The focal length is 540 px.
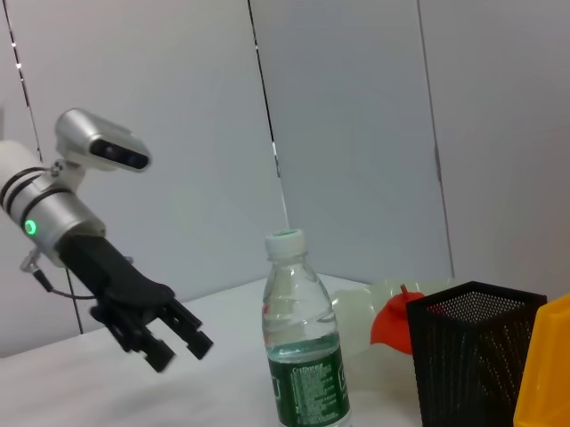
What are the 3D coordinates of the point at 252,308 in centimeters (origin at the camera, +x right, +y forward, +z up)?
(-6.1, 85.5, -14.9)

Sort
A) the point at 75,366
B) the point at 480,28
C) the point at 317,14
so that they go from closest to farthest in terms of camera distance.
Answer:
1. the point at 480,28
2. the point at 75,366
3. the point at 317,14

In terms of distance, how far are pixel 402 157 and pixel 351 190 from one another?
0.135 metres

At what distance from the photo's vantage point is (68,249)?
0.504 metres

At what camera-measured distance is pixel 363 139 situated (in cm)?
80.4

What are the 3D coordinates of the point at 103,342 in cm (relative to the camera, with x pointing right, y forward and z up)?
(-27.8, 81.0, -19.0)

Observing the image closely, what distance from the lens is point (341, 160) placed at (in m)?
0.863

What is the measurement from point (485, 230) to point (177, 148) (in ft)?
1.768

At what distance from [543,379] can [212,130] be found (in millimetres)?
753

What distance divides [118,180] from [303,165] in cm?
31.7

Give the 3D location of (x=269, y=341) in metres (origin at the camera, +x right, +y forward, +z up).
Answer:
(-0.017, 0.422, -0.099)

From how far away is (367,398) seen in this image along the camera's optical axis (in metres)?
0.511

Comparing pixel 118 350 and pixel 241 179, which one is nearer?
pixel 118 350

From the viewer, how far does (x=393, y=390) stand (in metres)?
0.516

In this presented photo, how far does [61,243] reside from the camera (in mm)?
506

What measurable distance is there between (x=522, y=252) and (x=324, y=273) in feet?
1.399

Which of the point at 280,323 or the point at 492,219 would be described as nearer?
the point at 280,323

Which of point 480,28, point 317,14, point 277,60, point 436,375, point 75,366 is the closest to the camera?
point 436,375

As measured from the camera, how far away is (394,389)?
0.517 metres

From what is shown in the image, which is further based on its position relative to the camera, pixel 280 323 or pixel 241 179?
pixel 241 179

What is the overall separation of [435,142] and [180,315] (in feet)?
1.271

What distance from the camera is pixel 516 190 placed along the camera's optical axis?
602mm

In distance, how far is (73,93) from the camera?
86.3 cm
